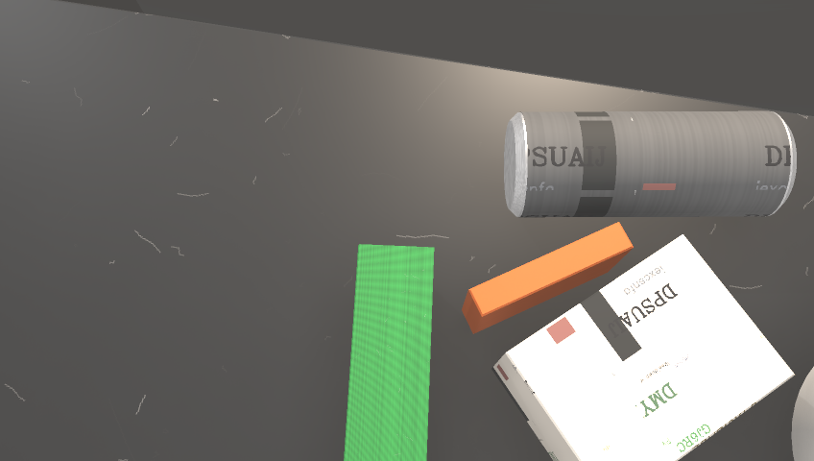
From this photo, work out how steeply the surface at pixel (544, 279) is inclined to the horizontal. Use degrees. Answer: 1°
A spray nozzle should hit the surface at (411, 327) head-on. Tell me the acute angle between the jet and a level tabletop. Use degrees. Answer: 90°
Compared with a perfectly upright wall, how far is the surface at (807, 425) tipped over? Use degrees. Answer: 7°
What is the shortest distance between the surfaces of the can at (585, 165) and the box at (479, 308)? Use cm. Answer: 1 centimetre
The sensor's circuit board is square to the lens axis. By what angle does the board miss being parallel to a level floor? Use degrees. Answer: 17°
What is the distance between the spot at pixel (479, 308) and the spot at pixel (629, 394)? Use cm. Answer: 7 centimetres
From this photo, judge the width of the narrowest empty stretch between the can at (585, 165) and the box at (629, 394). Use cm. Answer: 2 centimetres
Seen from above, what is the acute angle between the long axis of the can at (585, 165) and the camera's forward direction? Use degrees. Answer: 89°
